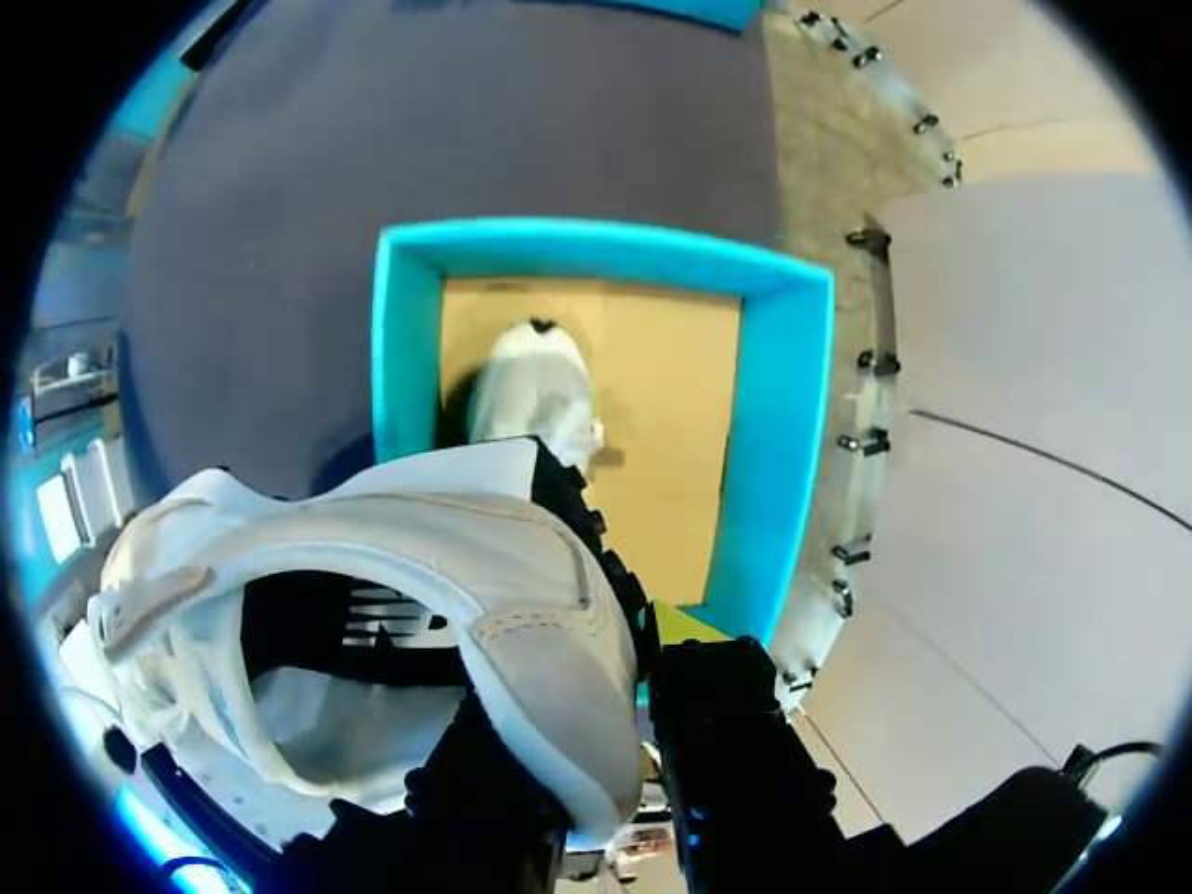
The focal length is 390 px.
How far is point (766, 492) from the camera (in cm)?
32.8
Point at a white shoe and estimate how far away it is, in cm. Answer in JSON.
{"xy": [535, 386], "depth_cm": 27.9}
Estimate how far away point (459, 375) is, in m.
0.328
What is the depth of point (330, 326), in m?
0.288
